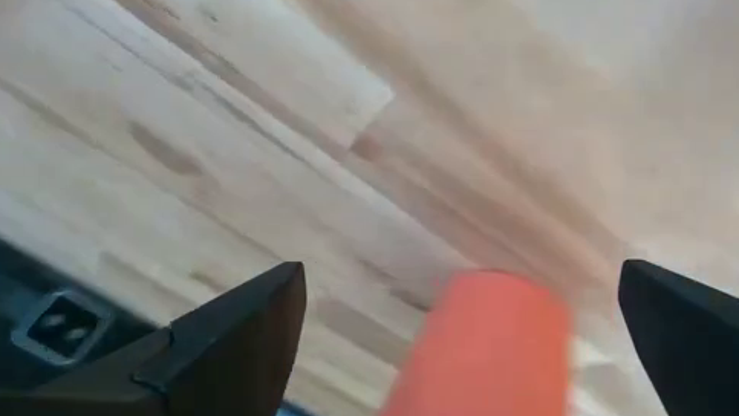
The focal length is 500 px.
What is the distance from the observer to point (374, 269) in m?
0.23

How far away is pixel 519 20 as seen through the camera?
113mm

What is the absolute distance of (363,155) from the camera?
0.562 feet

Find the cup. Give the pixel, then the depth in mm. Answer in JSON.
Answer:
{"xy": [478, 369], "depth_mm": 151}

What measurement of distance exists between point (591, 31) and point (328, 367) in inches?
11.89

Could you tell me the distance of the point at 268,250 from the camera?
9.96 inches

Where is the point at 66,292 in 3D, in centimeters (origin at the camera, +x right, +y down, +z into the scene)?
(-24.1, 6.8, 42.6)

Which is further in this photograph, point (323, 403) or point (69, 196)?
point (323, 403)

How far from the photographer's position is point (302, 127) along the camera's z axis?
173mm

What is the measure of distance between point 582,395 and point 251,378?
0.704 feet

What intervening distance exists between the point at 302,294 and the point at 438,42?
71 millimetres

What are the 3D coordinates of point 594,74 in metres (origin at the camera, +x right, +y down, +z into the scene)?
(0.055, -0.033, 0.115)

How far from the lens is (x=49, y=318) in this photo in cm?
41.7

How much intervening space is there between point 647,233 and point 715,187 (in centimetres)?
2.6

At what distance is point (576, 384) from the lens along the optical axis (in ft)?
0.78

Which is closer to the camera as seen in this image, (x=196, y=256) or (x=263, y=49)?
(x=263, y=49)

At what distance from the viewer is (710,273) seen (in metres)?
0.15

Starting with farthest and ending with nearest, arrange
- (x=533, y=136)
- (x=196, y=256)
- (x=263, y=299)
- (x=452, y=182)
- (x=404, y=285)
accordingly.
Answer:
(x=196, y=256), (x=404, y=285), (x=452, y=182), (x=533, y=136), (x=263, y=299)
